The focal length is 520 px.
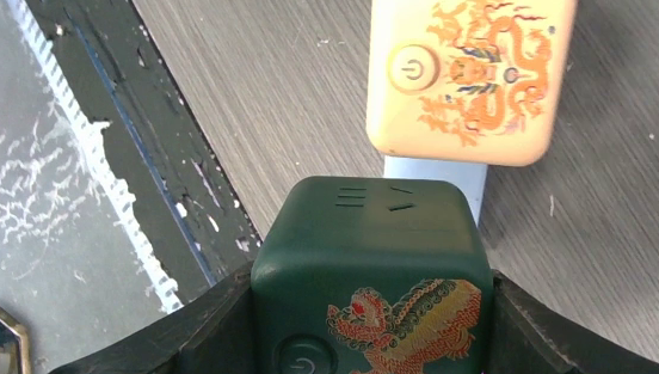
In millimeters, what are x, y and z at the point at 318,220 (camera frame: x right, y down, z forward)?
(-2, 8, 130)

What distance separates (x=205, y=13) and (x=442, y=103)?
22.3 cm

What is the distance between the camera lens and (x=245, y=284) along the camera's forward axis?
129mm

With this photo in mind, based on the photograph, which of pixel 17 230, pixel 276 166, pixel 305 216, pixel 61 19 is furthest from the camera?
pixel 17 230

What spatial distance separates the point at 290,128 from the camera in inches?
12.42

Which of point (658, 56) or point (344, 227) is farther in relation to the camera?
point (658, 56)

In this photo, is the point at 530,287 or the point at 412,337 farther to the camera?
the point at 530,287

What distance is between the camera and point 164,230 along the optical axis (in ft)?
1.320

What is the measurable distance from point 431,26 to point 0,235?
0.563m

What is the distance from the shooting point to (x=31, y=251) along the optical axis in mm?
535

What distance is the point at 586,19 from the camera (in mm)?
208

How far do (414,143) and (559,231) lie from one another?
3.89 inches

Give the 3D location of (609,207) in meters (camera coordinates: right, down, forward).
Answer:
(0.122, 0.009, 0.213)

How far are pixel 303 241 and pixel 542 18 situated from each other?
10.3 centimetres

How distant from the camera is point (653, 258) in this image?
205 mm

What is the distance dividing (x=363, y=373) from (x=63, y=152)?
1.388 feet

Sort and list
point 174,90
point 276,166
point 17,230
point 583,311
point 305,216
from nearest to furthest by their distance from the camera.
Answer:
point 305,216 < point 583,311 < point 276,166 < point 174,90 < point 17,230

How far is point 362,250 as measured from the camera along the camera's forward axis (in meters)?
0.115

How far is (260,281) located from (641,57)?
0.584 feet

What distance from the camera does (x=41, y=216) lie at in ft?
1.679

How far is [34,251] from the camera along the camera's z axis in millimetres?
533

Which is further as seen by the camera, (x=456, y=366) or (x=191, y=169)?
(x=191, y=169)

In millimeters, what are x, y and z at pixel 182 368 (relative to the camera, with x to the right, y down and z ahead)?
(-25, 31, 89)
